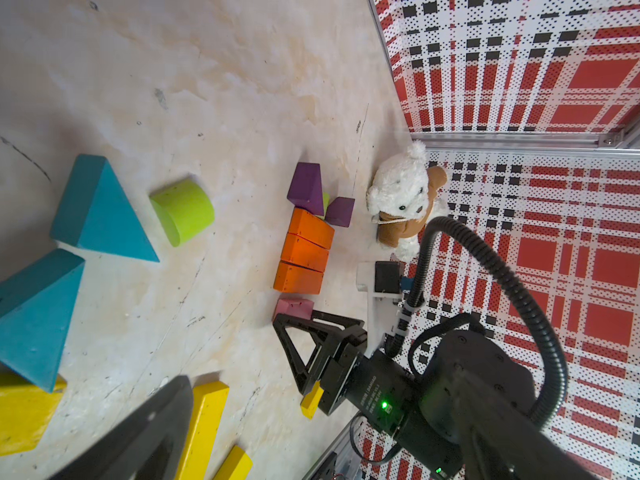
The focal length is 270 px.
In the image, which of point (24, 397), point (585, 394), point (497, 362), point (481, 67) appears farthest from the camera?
point (585, 394)

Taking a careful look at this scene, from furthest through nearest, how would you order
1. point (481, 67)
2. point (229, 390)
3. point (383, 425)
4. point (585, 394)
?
1. point (585, 394)
2. point (481, 67)
3. point (229, 390)
4. point (383, 425)

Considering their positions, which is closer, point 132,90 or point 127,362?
point 132,90

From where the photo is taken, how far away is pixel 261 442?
1.102ft

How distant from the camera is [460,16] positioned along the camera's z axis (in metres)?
0.446

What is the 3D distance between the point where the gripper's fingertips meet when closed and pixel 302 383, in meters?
0.191

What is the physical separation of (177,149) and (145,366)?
0.143 metres

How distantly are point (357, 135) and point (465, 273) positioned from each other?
0.494 meters

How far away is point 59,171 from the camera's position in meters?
0.133

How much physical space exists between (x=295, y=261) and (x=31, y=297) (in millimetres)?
219

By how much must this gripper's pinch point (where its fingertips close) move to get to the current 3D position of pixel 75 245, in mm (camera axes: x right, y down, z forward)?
(-111, -47, 26)

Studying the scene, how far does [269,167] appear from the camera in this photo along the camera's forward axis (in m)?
0.265

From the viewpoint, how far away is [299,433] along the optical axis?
427 millimetres

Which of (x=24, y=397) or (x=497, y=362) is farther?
(x=497, y=362)

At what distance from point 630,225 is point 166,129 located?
2.900 feet

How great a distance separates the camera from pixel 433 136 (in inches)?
30.50

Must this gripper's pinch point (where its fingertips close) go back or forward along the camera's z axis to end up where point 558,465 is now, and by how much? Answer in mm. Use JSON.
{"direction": "back", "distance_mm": 39}

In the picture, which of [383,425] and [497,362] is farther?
[383,425]

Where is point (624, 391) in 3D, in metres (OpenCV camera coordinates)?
(0.627, 0.292, 0.553)

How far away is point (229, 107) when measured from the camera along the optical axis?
21.3 centimetres

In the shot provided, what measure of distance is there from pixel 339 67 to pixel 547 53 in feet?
1.296

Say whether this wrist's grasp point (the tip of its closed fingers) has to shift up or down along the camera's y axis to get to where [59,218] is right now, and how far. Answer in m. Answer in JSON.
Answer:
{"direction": "up", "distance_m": 0.060}

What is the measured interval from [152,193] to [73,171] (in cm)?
4.1

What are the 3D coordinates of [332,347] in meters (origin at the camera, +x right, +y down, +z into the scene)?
(0.011, 0.094, 0.254)

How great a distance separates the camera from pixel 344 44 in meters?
0.352

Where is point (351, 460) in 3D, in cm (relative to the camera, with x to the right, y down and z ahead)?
(8.1, 53.7, 70.4)

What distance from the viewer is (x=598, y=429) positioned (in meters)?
0.562
